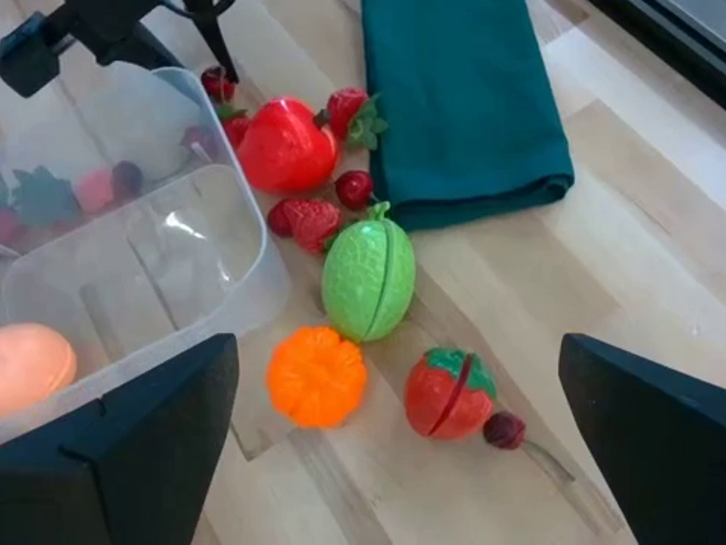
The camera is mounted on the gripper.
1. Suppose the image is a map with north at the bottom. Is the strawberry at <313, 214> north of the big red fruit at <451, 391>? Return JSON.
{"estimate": "no"}
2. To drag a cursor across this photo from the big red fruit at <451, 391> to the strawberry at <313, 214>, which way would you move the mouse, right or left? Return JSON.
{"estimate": "left"}
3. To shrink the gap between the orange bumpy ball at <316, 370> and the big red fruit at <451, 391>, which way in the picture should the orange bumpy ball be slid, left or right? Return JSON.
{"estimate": "right"}
